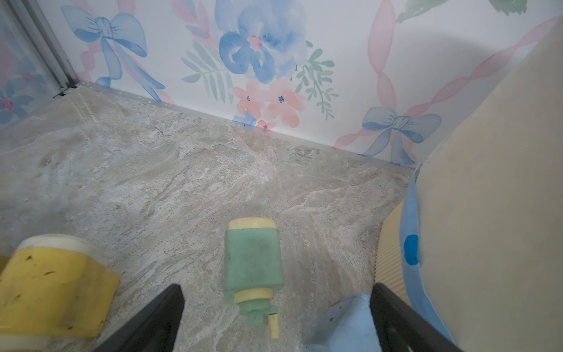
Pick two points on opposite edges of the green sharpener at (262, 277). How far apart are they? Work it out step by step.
Real span ≈ 5.1 cm
Opposite edges: (224, 277), (283, 278)
Apparent span = √((283 − 224)² + (278 − 277)²) = 59 px
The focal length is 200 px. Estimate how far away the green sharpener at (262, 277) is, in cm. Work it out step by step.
Distance from the camera = focal length × real span / apparent span = 200 × 5.1 / 59 = 17.3 cm
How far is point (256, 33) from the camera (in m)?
0.32
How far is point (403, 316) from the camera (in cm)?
7.1
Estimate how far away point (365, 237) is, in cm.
30.7
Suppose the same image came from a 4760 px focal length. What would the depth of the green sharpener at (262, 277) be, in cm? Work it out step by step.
Distance from the camera = focal length × real span / apparent span = 4760 × 5.1 / 59 = 411.5 cm
